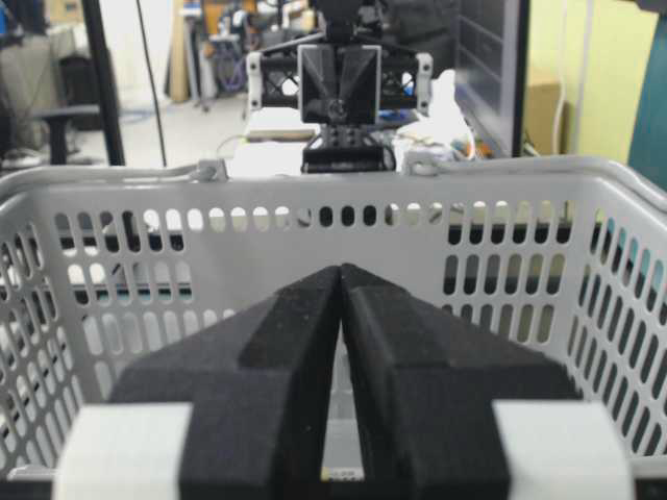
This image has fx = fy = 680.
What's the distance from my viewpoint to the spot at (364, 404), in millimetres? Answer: Approximately 121 mm.
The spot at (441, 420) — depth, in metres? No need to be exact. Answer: Approximately 0.08 m.
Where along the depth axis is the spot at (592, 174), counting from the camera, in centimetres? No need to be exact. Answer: Approximately 44 cm.
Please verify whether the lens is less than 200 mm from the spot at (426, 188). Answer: No.
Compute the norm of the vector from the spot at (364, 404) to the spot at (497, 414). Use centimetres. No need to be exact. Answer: Approximately 5 cm.
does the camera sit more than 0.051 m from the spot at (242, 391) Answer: Yes.
